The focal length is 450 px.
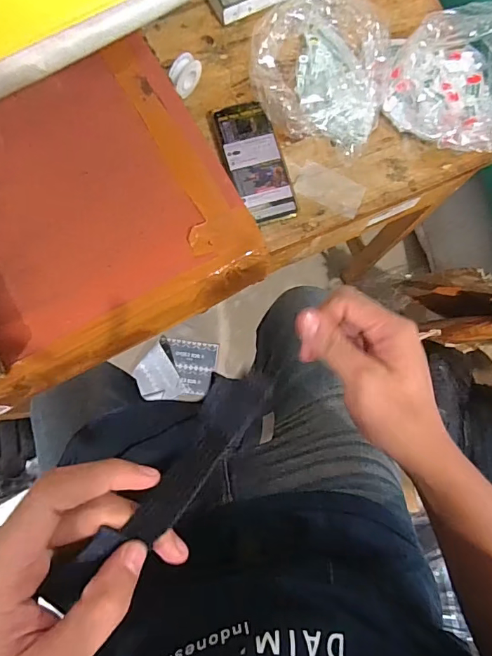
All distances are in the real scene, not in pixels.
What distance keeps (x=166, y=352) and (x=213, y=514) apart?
0.844 m

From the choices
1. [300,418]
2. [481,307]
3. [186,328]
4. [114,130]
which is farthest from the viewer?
[186,328]

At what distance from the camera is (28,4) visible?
18.8cm

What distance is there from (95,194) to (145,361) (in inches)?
33.42

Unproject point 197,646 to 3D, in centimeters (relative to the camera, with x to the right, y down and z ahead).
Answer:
(-3.4, 22.3, 30.6)

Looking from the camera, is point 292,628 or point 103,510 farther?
point 292,628

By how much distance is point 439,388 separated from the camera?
1016mm

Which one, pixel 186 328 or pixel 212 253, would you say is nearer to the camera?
pixel 212 253

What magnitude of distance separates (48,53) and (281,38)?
1.669ft

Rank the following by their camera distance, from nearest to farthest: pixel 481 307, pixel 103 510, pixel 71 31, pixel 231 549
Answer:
pixel 71 31 → pixel 103 510 → pixel 231 549 → pixel 481 307

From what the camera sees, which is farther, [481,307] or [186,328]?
[186,328]

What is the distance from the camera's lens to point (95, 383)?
652 millimetres

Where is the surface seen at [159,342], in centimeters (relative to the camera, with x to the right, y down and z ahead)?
(-24.2, 4.2, 127.0)

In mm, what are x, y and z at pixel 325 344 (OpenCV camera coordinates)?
(57, 12, 316)

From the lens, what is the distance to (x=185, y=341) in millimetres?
1291

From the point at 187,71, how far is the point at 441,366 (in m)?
0.804

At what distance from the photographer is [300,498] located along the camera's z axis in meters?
0.474

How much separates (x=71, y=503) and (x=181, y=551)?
0.074 metres

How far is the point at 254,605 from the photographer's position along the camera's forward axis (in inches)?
12.95

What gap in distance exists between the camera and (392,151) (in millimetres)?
620

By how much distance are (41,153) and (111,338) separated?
19.6cm

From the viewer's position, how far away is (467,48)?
63.1 centimetres

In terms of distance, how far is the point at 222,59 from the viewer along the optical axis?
0.626 metres
